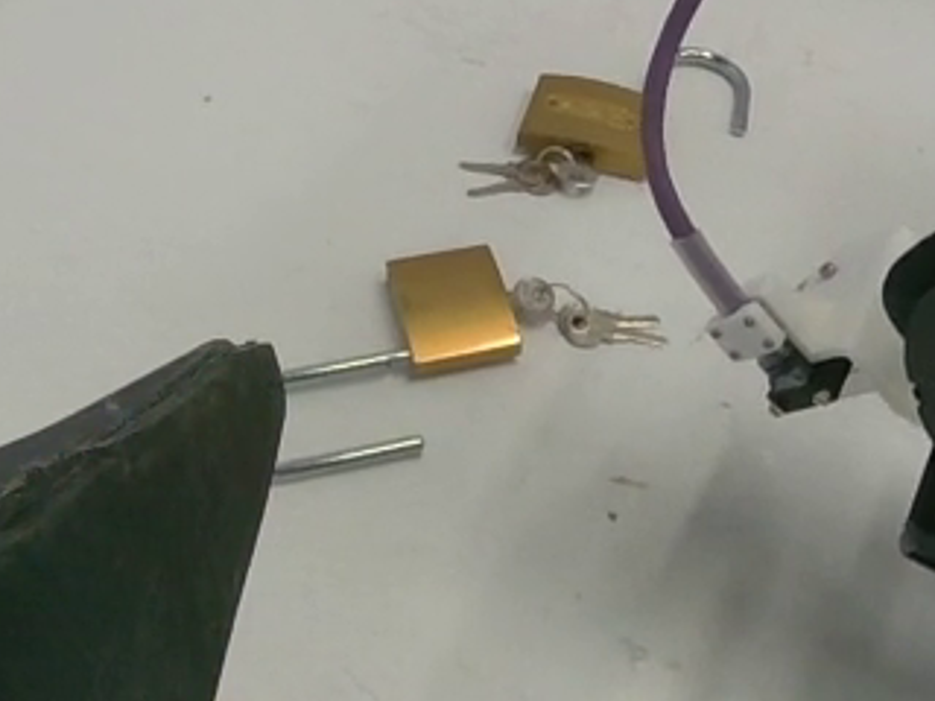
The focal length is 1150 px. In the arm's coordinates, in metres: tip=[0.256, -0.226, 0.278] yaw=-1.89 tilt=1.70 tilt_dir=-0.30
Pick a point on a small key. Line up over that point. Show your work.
Small key: at (591, 325)
Spot straight below the gripper: below the image
Offset right in the image ≈ 0.015 m
Offset up in the image ≈ 0.234 m
Image right, in the arm's axes = (cos(yaw), sin(yaw)) = (cos(-1.89), sin(-1.89)) = (-0.314, -0.949)
Image up, in the arm's axes = (-sin(yaw), cos(yaw)) = (0.949, -0.314)
Move = offset right × image right + offset up × image up = 0.015 × (-0.314, -0.949) + 0.234 × (0.949, -0.314) = (0.217, -0.088) m
New position = tip + move = (0.256, -0.226) + (0.217, -0.088) = (0.473, -0.314) m
Distance to move = √(0.217² + (-0.088)²) = 0.234 m
Already lined up (within 0.02 m)? 0.234 ≥ 0.02, so no
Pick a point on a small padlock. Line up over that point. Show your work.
Small padlock: at (585, 115)
Spot straight below the gripper: below the image
Offset right in the image ≈ 0.008 m
Offset up in the image ≈ 0.354 m
Image right, in the arm's axes = (cos(yaw), sin(yaw)) = (cos(-1.89), sin(-1.89)) = (-0.314, -0.949)
Image up, in the arm's axes = (-sin(yaw), cos(yaw)) = (0.949, -0.314)
Move = offset right × image right + offset up × image up = 0.008 × (-0.314, -0.949) + 0.354 × (0.949, -0.314) = (0.333, -0.119) m
New position = tip + move = (0.256, -0.226) + (0.333, -0.119) = (0.589, -0.345) m
Distance to move = √(0.333² + (-0.119)²) = 0.354 m
Already lined up (within 0.02 m)? 0.354 ≥ 0.02, so no
